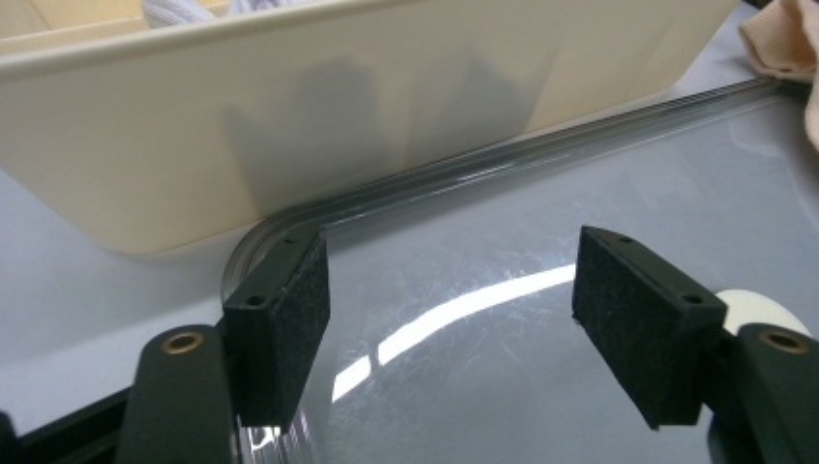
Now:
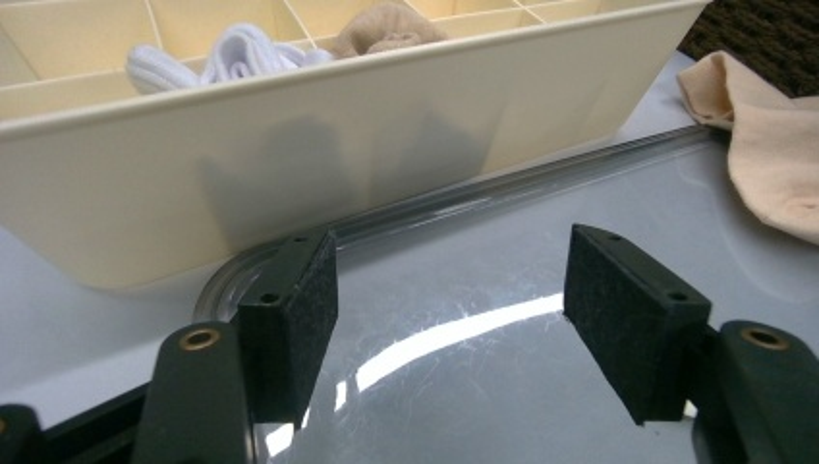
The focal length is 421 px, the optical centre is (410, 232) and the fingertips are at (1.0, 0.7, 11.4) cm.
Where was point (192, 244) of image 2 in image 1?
[219, 206]
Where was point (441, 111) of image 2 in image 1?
[487, 55]
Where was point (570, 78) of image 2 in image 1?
[632, 19]
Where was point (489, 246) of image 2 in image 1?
[536, 209]
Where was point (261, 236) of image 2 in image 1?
[292, 198]
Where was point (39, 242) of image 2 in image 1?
[57, 200]
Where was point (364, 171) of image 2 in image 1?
[402, 125]
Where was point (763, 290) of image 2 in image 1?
out of view
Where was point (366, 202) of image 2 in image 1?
[402, 161]
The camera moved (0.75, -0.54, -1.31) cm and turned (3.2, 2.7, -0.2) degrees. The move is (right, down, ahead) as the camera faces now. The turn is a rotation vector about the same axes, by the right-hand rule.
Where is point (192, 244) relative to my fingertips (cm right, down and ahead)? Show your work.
Match in image 1: (219, 206)
Lens distortion: small
Corrected for the turn = (219, 206) rotated by (-3.2, -2.7, 0.2) degrees = (195, 229)
Shift in y = 229 - 244 = -15 px
Pixels from centre = 229 - 232 = -3 px
Depth = (focal length × move down - pixels from centre × move ahead) / shift = (421 × (-0.54) - (-3) × (-1.31)) / (-15) = (-227.34 - 3.93) / (-15) = -231.27 / (-15) = 15.4 cm
Right of the camera = (x - centre x) × depth / focal length = (192 - 410) × 15.4 / 421 = -8.0 cm
Down from the camera = (y - centre y) × depth / focal length = (244 - 232) × 15.4 / 421 = 0.4 cm
Offset = (right, down, depth) - fingertips = (-8.0, 0.4, 15.4) - (1.0, 0.7, 11.4) = (-9.0, -0.3, 4.0) cm
Between the fingers? no
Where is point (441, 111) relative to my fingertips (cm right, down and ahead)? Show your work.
Match in image 1: (487, 55)
Lens distortion: small
Corrected for the turn = (487, 55) rotated by (-3.2, -2.7, 0.2) degrees = (466, 83)
Shift in y = 83 - 111 = -28 px
Pixels from centre = 83 - 232 = -149 px
Depth = (focal length × move down - pixels from centre × move ahead) / shift = (421 × (-0.54) - (-149) × (-1.31)) / (-28) = (-227.34 - 195.19) / (-28) = -422.53 / (-28) = 15.1 cm
Right of the camera = (x - centre x) × depth / focal length = (441 - 410) × 15.1 / 421 = 1.1 cm
Down from the camera = (y - centre y) × depth / focal length = (111 - 232) × 15.1 / 421 = -4.3 cm
Offset = (right, down, depth) - fingertips = (1.1, -4.3, 15.1) - (1.0, 0.7, 11.4) = (0.1, -5.0, 3.7) cm
Between the fingers? no
